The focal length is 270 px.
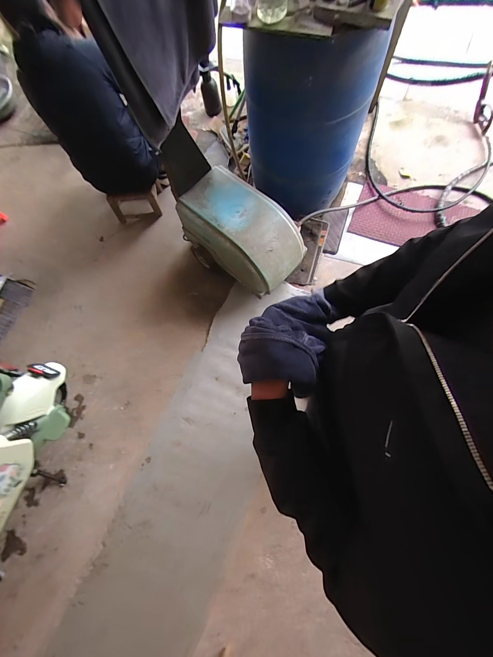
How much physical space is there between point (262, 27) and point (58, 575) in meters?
2.437

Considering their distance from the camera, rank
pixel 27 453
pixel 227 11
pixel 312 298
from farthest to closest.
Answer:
1. pixel 27 453
2. pixel 227 11
3. pixel 312 298

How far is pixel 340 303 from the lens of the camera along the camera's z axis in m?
0.544

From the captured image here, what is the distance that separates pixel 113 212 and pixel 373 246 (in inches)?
66.19

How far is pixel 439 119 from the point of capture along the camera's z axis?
1.586 metres

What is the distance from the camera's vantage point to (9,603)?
4.323 feet

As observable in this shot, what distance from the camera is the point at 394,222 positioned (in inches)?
62.92

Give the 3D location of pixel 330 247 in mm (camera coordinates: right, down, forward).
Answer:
(507, -493, 1640)

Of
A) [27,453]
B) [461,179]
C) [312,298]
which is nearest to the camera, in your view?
[312,298]

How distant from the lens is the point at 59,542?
1.389m

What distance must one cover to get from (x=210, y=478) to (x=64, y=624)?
36.16 inches

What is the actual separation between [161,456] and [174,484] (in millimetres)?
157

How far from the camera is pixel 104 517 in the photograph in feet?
4.576

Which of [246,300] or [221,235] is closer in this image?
[221,235]

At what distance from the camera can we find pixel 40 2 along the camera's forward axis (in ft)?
3.379

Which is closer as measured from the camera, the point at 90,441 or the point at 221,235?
the point at 221,235

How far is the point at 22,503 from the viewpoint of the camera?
4.754 feet

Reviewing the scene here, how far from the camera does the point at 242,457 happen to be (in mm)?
1420

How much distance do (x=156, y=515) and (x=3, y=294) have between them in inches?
65.01

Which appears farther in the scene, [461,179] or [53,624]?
[461,179]

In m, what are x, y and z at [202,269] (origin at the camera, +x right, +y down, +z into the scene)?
(-0.273, -0.360, 1.662)

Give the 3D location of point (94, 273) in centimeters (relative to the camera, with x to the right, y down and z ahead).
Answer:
(-100.3, -36.5, 178.7)

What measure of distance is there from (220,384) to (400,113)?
6.656 ft
